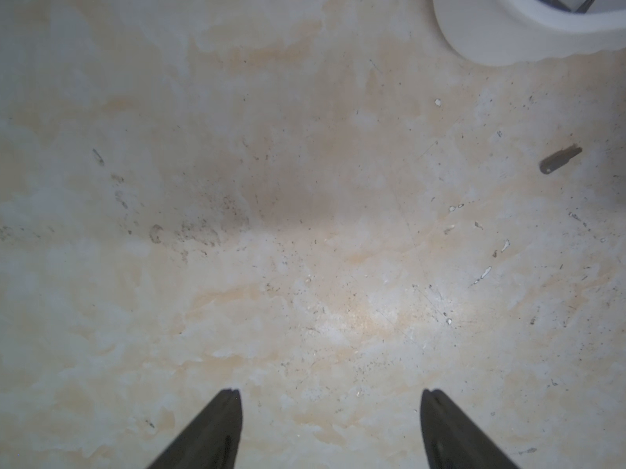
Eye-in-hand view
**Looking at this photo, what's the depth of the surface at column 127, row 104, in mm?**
166 millimeters, roughly.

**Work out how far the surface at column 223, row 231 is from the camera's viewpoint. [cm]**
Approximately 18.0 centimeters.

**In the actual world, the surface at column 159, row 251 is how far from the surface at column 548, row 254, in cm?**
Straight line: 27.2 centimeters.

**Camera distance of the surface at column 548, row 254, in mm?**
Roughly 180 millimeters.

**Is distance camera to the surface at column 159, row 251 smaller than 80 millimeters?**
No.

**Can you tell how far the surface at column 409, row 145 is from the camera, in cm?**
16.9 centimeters from the camera.

